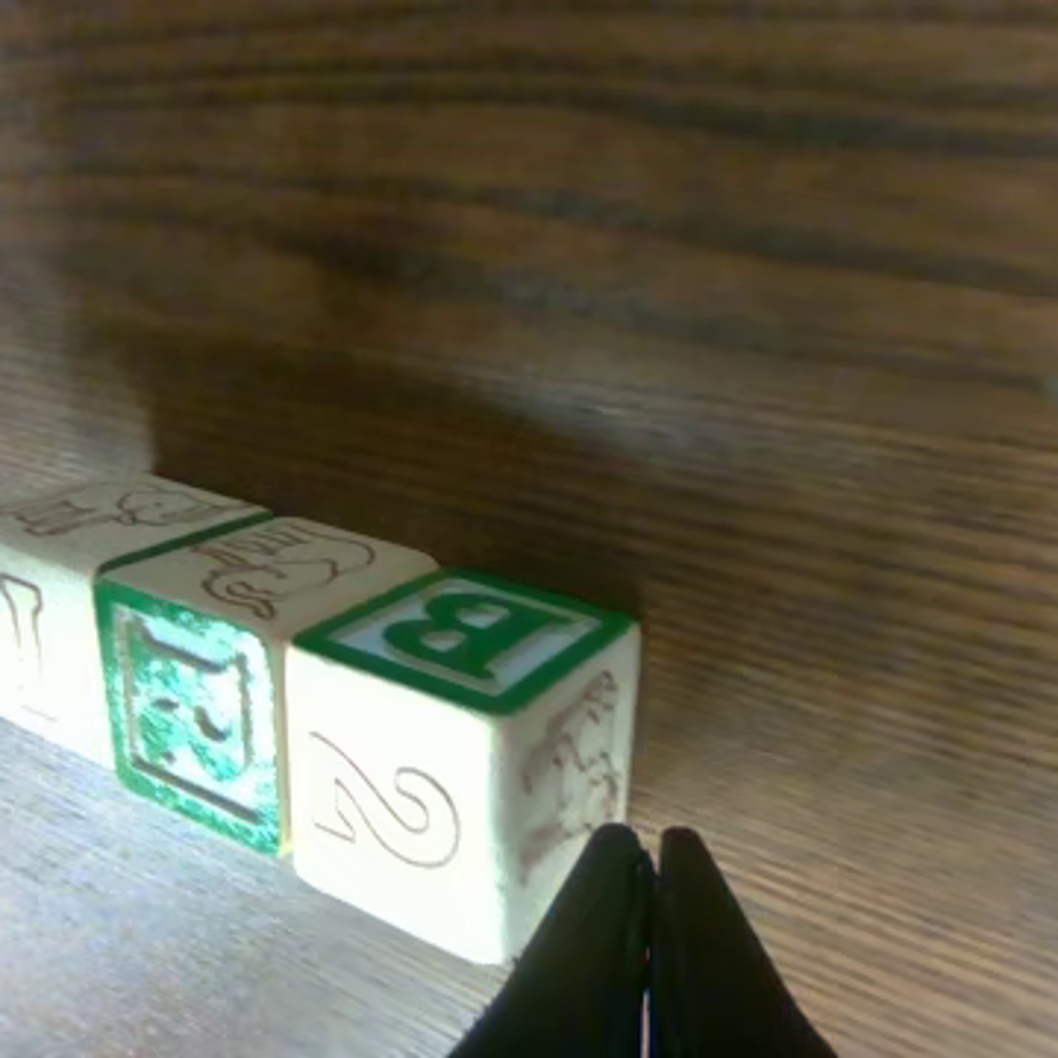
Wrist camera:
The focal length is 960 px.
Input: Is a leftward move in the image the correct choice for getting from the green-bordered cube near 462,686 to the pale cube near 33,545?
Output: yes
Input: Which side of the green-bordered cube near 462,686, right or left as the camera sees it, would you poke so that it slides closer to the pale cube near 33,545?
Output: right
